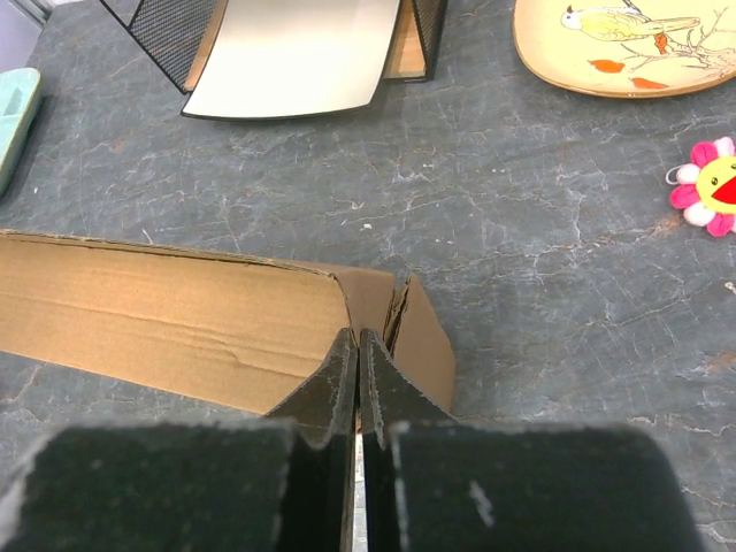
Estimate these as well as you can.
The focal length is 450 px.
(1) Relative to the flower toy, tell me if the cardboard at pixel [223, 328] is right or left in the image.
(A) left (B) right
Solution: (A) left
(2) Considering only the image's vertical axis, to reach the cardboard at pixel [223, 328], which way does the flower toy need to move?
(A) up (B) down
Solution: (B) down
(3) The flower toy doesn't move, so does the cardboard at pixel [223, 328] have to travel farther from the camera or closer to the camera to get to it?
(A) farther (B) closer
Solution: (A) farther
